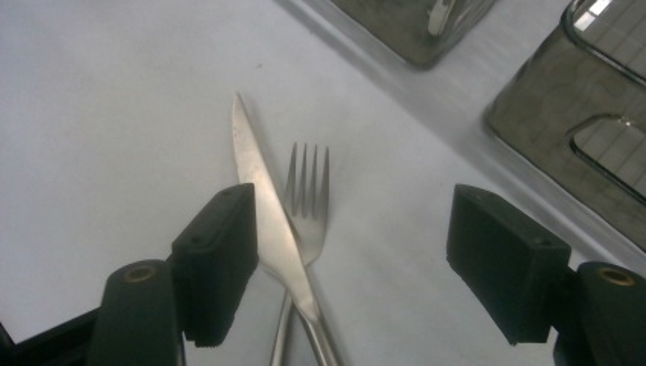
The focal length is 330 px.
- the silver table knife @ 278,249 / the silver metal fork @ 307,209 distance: 26 mm
